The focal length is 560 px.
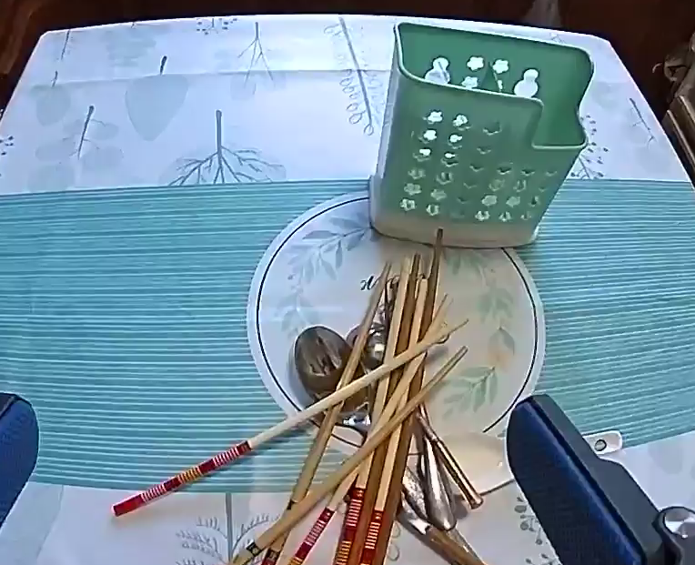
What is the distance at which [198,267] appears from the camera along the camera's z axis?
1.160 ft

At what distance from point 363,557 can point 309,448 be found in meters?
0.069

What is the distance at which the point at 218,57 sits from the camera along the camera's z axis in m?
0.464

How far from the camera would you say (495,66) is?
1.051 ft

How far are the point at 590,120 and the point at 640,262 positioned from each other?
15.5 centimetres

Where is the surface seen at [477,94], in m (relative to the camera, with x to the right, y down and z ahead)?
(0.068, -0.094, 0.271)

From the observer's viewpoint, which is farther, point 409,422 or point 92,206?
point 92,206

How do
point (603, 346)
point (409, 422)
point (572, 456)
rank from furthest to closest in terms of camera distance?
point (603, 346)
point (409, 422)
point (572, 456)

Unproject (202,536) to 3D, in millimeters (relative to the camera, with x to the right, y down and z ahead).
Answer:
(-72, 136, 270)

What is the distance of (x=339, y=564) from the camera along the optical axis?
26.6cm

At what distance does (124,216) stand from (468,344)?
247 millimetres

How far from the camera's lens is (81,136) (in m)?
0.404

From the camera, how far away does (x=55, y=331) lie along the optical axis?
1.045 ft

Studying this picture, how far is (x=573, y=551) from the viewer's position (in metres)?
0.088

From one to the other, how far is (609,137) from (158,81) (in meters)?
0.404

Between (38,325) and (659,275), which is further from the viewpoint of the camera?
(659,275)

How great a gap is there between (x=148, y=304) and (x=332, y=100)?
0.227 meters

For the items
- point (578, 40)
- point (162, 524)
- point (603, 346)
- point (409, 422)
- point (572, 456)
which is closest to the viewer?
point (572, 456)

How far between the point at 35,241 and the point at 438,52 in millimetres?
297

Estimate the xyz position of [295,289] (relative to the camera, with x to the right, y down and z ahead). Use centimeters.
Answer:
(-3.3, 0.5, 35.2)

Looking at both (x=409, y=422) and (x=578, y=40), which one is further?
(x=578, y=40)

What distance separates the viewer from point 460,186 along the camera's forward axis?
33.2cm

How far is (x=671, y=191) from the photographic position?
43.5 centimetres
